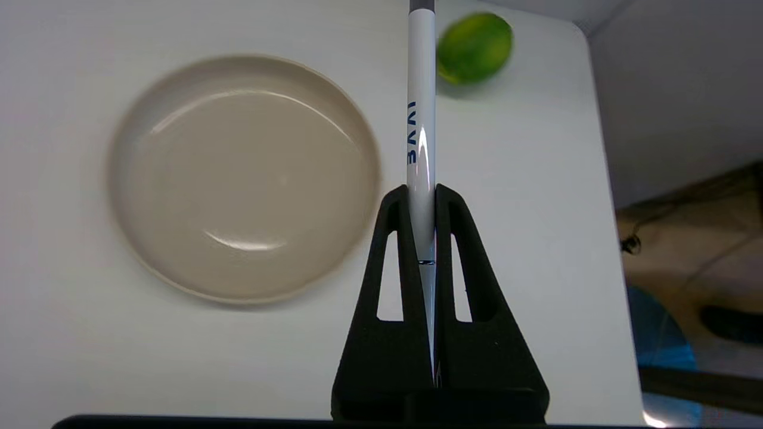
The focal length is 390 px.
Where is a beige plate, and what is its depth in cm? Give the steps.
Location: (179, 226)
Opposite edges: (133, 247), (355, 106)
Size in pixels = √((355 − 133)² + (247 − 106)²) = 263 px
Physical size ≈ 23.2 cm
Depth = focal length × physical size / size in pixels = 390 × 23.2 / 263 = 34.4 cm
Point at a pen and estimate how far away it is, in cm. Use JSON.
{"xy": [421, 119], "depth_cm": 14.4}
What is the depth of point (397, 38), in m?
0.451
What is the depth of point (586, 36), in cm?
52.1
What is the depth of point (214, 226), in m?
0.338
